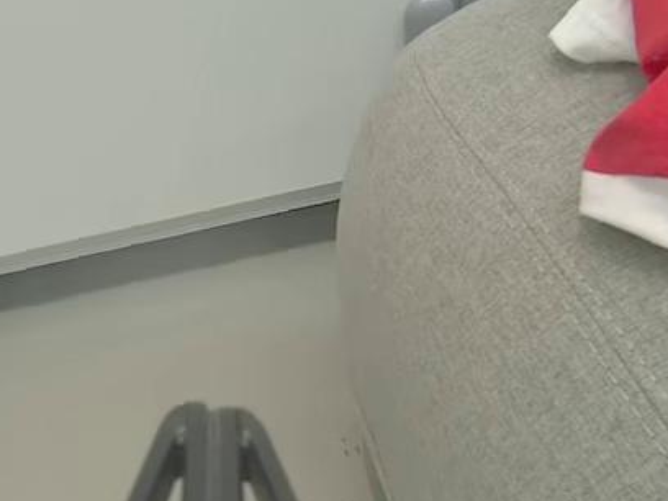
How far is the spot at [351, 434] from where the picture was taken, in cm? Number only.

66.2

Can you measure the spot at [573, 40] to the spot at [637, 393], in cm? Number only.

15.8

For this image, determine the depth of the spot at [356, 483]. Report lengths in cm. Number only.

62.2

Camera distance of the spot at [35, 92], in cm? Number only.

69.6

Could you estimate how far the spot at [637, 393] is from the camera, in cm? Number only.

24.4

